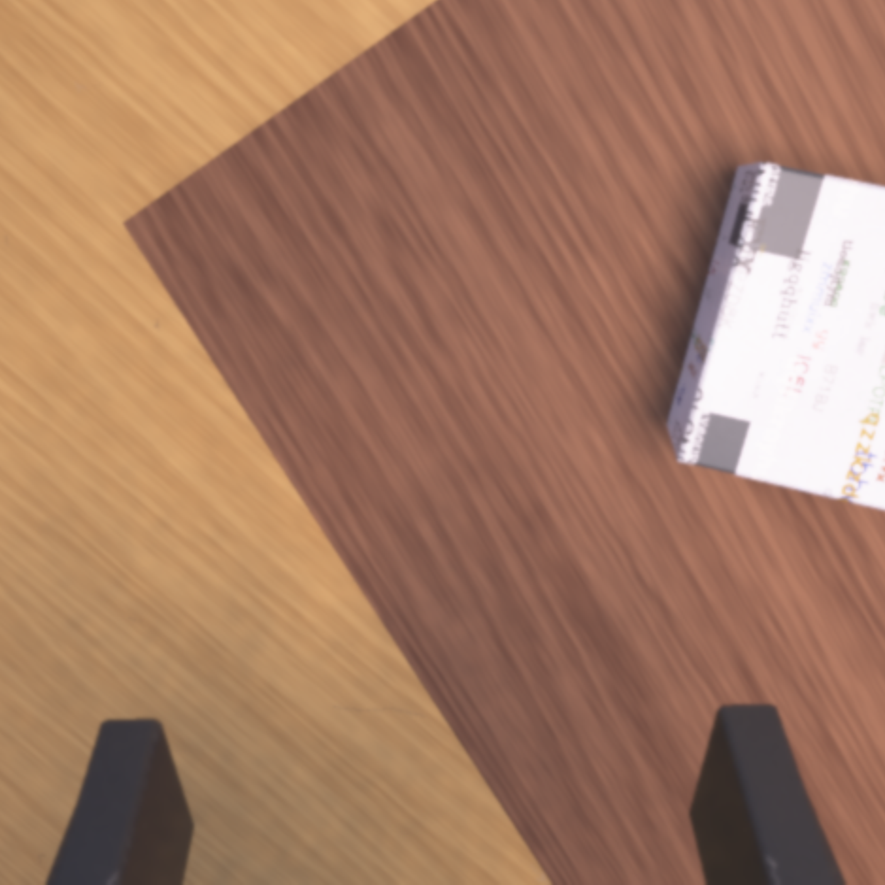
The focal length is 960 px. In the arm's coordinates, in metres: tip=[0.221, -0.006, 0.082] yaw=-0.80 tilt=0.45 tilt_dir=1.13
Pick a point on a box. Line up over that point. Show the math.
Box: at (846, 336)
Where the gripper would land: (515, 496)
Gap right in the picture ≈ 0.067 m
Gap up in the picture ≈ 0.046 m
Picture right, in the arm's axes = (cos(yaw), sin(yaw)) = (cos(-0.80), sin(-0.80)) = (0.697, -0.717)
Picture up, in the arm's axes = (-sin(yaw), cos(yaw)) = (0.717, 0.697)
Move = gap right × picture right + gap up × picture up = 0.067 × (0.697, -0.717) + 0.046 × (0.717, 0.697) = (0.080, -0.016) m
Target = tip + move = (0.221, -0.006) + (0.080, -0.016) = (0.301, -0.022) m
Distance to move = √(0.080² + (-0.016)²) = 0.082 m
Lined up already (within 0.02 m)? 0.082 ≥ 0.02, so no
